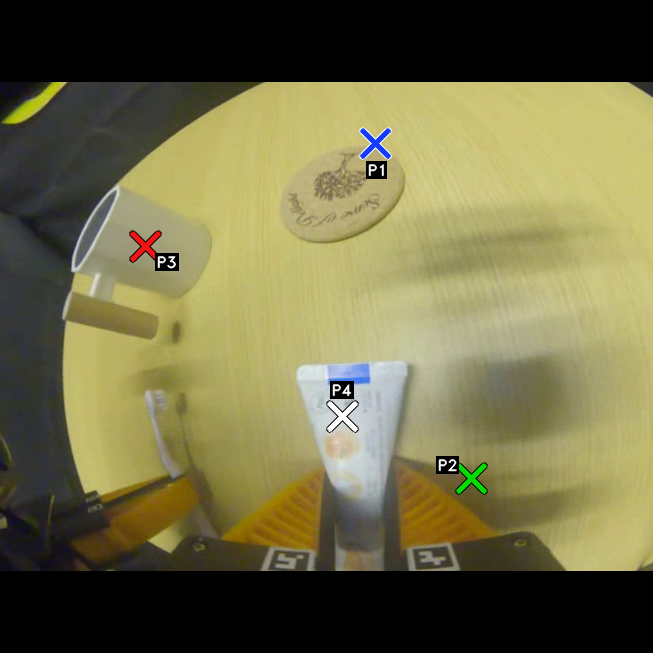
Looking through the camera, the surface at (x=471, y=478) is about 12 cm away.
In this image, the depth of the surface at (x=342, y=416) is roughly 12 cm.
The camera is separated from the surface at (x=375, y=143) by 20 cm.
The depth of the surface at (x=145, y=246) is 19 cm.
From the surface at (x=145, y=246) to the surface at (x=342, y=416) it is 20 cm.
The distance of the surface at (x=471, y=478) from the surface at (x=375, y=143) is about 27 cm.
